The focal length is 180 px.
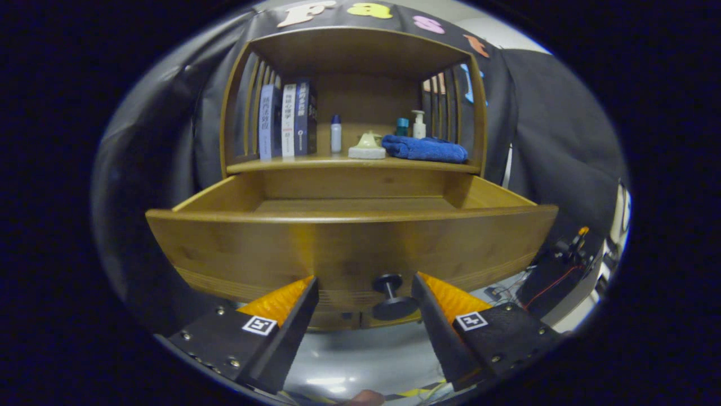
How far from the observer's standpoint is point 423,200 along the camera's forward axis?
0.489 metres

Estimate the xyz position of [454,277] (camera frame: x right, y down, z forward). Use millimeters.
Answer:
(93, 79, 162)

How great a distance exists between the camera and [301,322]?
0.292ft

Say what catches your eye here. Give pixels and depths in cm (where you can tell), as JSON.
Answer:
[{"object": "countertop", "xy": [315, 164], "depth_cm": 30.3}, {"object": "square black-and-white fiducial marker", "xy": [259, 325], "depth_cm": 6.1}, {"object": "wooden drawer", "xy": [315, 243], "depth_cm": 12.8}, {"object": "dark round knob", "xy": [390, 293]}]

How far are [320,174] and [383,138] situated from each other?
8.56 inches

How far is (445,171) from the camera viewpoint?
477mm

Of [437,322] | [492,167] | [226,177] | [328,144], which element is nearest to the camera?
[437,322]

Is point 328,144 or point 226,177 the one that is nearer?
point 226,177

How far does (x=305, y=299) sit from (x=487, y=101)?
1168mm

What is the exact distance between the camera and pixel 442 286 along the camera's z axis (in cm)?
11.7

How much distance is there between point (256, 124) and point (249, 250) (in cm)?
43.0

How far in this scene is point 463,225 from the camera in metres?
0.135

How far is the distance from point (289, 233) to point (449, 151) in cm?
39.6

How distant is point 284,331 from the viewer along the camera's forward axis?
66 mm

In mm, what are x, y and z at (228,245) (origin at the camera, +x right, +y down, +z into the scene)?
(-116, 34, 123)

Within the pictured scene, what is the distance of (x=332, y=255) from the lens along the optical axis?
0.133 meters

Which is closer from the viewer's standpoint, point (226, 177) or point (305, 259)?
point (305, 259)

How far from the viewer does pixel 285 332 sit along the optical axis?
0.214ft
